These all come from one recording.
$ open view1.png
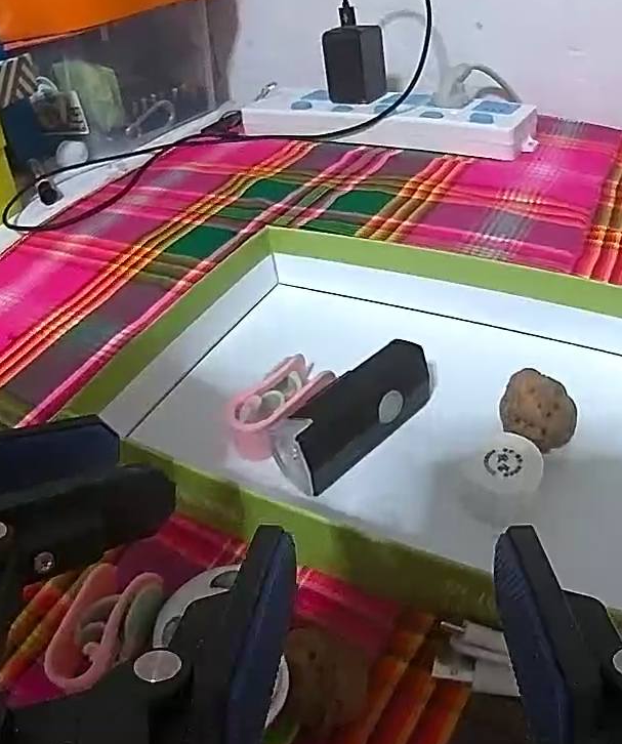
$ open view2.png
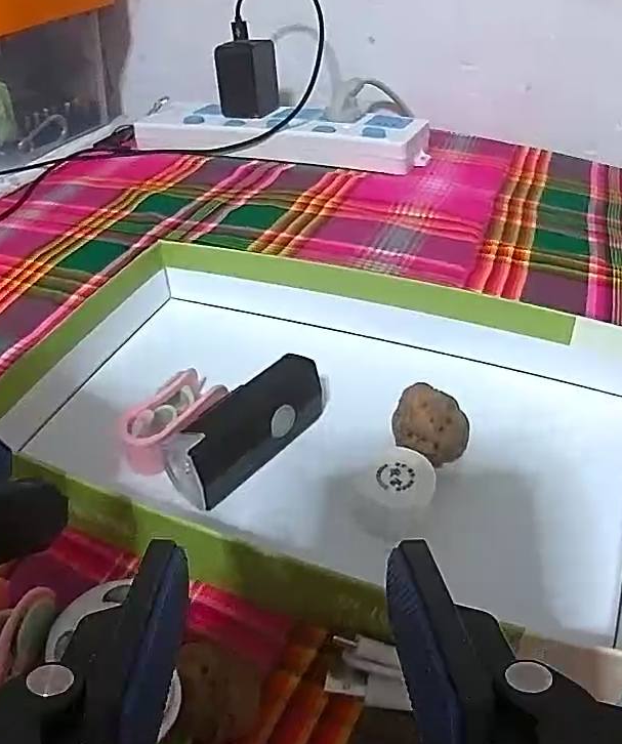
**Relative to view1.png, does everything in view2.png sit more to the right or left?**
Left

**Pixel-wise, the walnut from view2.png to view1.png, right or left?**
Right

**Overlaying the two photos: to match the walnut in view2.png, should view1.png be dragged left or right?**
Left

